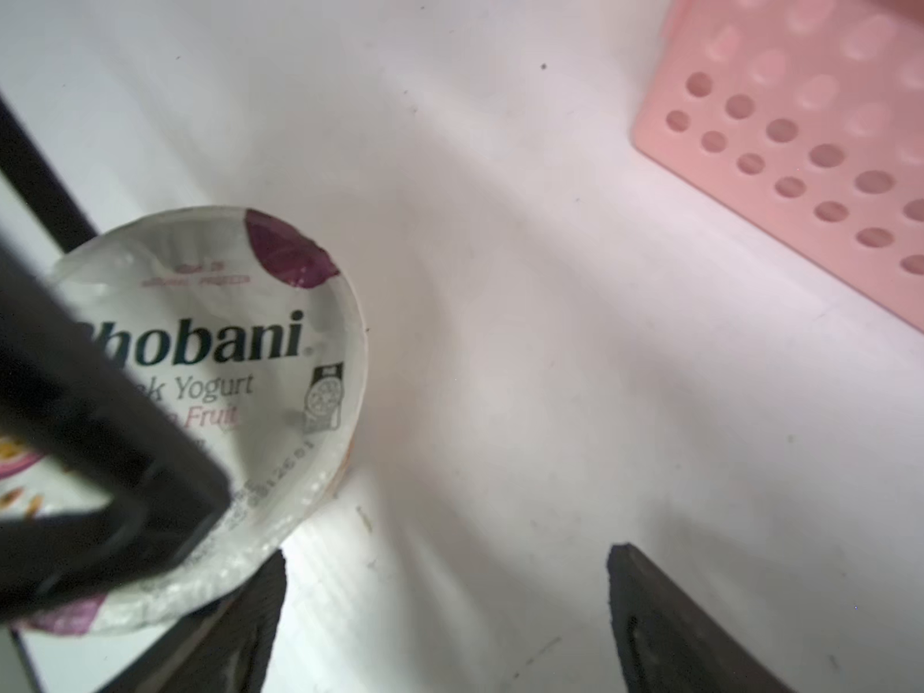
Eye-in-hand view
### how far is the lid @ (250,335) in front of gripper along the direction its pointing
2.6 centimeters

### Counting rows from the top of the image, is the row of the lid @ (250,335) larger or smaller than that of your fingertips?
smaller

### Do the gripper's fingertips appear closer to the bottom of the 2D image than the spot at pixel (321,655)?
no

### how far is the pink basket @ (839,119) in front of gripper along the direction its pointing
6.7 centimeters

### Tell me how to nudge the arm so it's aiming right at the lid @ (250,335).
4.7 centimeters left, 4.6 centimeters up

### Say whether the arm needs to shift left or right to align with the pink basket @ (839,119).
right

